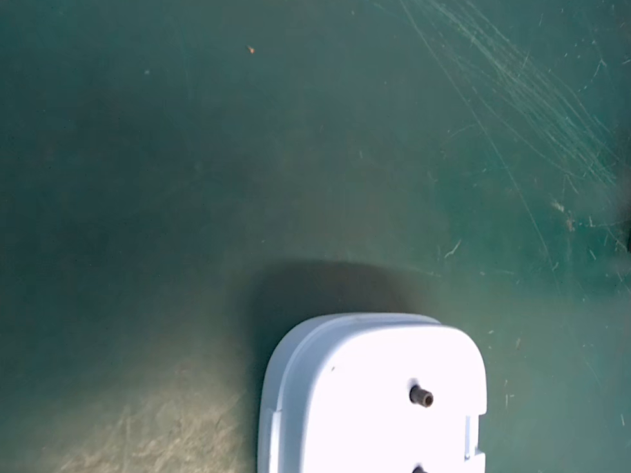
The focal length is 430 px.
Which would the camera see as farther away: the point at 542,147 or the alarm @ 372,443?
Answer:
The point at 542,147
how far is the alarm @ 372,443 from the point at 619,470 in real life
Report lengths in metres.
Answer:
~0.262 m
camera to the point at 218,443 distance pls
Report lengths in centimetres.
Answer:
~16.5 cm
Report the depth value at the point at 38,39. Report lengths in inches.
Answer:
~5.7 in
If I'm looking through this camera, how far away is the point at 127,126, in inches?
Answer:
~6.1 in
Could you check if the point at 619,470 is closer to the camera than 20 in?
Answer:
Yes
